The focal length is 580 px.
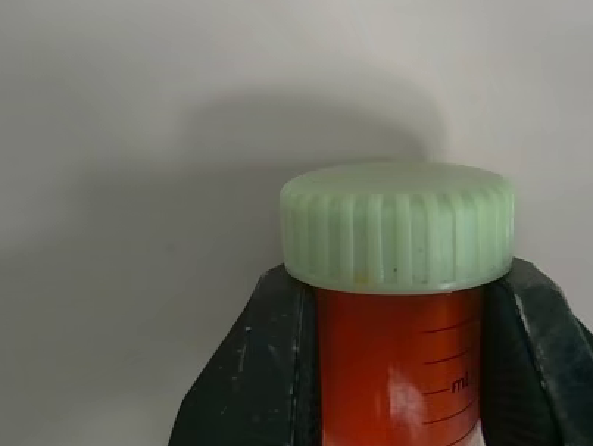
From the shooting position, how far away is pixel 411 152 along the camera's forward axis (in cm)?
10.0

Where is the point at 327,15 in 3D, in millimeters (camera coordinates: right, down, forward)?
(5, -34, 95)

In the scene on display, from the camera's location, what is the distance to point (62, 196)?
98mm

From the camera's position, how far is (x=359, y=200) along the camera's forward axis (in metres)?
0.072

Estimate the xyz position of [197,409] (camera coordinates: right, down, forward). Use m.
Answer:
(-0.011, 0.020, 0.064)

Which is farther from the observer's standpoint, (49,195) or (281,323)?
(49,195)

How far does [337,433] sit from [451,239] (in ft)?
0.126

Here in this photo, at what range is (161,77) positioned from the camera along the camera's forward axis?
0.095 m

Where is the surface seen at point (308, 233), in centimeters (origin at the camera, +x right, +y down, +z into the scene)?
(0.2, 0.1, 7.7)

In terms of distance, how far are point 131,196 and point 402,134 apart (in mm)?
47

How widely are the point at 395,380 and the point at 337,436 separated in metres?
0.016

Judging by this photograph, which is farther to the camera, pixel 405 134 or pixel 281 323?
pixel 405 134

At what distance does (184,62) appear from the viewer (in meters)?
0.095

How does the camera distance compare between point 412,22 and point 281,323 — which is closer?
point 281,323

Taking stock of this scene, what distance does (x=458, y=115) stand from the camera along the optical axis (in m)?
0.099

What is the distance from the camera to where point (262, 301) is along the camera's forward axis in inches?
3.14

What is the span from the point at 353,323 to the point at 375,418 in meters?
0.016

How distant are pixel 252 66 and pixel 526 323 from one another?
0.058 meters

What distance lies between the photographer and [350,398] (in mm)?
86

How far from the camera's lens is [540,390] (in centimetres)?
6.3
